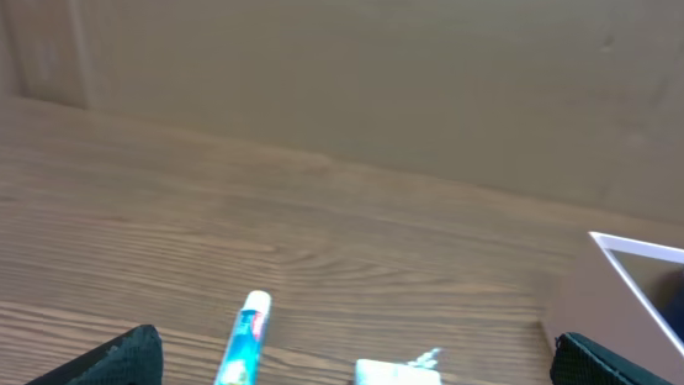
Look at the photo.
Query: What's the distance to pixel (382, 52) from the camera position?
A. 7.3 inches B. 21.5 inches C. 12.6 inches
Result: B
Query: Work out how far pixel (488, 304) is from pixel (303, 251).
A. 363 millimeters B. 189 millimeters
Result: B
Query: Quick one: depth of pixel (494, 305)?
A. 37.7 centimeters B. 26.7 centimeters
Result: A
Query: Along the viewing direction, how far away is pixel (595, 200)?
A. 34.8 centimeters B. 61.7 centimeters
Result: B
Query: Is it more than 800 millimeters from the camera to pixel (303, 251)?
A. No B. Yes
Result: A
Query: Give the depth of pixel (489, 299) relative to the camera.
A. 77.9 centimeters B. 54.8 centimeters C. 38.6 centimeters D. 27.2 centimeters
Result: C
